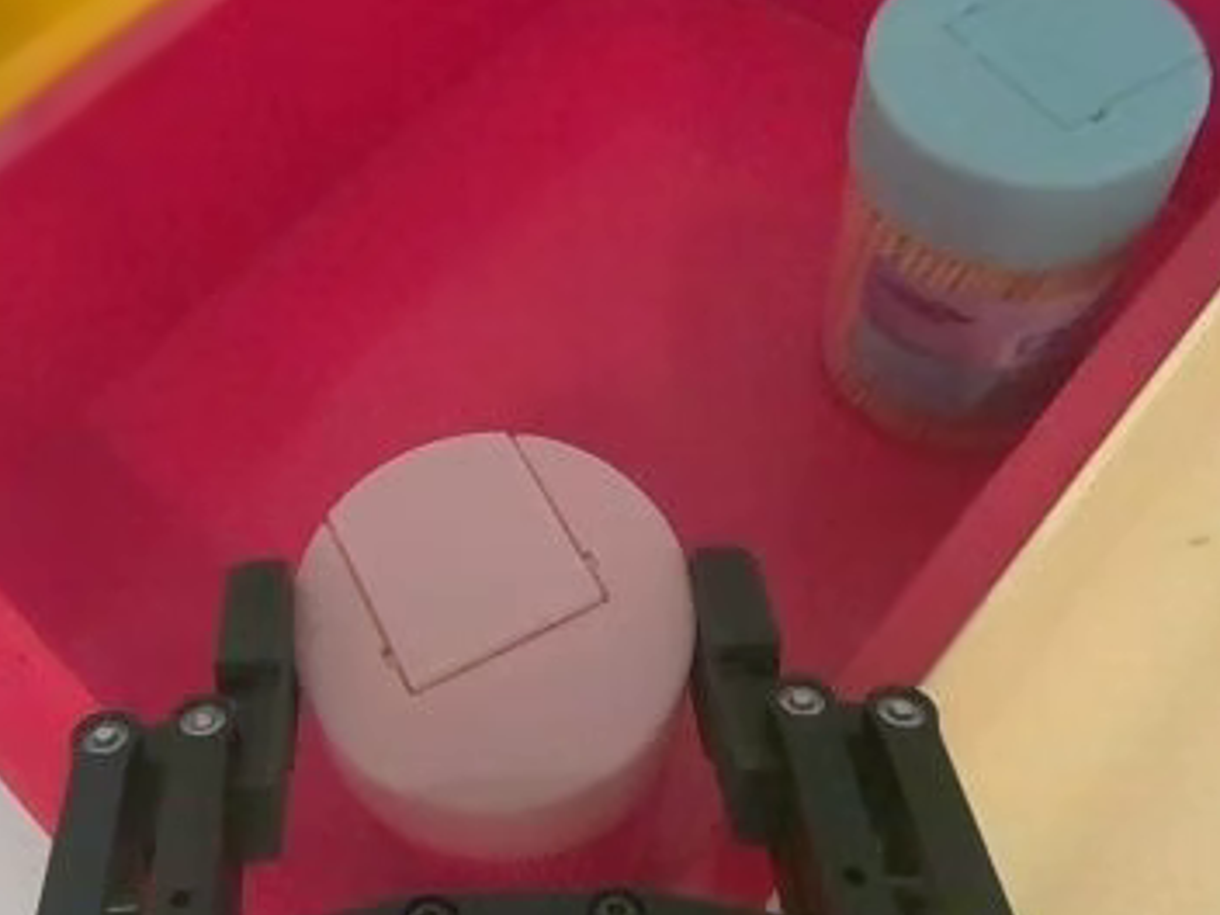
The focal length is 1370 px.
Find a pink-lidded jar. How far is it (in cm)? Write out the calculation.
Position in the image: (486, 719)
Endpoints: (495, 431), (495, 861)
Apparent size = 861 - 431 = 430 px
Physical size ≈ 4.7 cm
Distance = focal length * physical size / apparent size = 1370 * 4.7 / 430 = 15.0 cm
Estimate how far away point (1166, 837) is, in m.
0.220
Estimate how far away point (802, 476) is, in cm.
26.0
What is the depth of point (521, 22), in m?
0.326
